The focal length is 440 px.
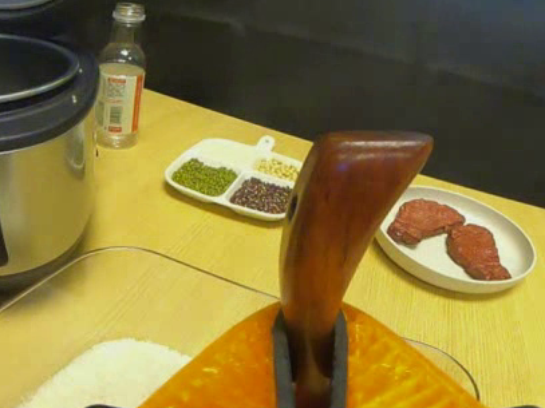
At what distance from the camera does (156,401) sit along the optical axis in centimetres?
9.0

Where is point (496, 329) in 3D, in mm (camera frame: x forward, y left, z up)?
(351, -204, -147)

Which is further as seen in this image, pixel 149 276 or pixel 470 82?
pixel 470 82

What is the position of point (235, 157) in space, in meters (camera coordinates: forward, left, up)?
(0.564, 0.050, 0.070)

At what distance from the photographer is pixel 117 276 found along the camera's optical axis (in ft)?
1.116

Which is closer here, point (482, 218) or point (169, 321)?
point (169, 321)

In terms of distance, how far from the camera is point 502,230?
19.36 inches

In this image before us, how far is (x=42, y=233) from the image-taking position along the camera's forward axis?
26.2 centimetres

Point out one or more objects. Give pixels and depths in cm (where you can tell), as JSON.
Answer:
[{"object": "bottle", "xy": [121, 78], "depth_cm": 46.6}, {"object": "clear tray", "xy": [42, 345]}, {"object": "plate", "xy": [457, 241], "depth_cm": 46.1}]

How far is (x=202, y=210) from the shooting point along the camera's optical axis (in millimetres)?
457

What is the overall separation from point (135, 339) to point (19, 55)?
28.9cm

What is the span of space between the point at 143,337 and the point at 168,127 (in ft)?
1.374

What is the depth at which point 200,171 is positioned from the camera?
1.666ft

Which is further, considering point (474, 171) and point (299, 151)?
point (474, 171)

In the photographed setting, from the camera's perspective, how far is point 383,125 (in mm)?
721

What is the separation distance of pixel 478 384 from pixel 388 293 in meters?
0.135

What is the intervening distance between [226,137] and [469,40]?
0.443 m

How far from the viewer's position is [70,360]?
24.9 cm
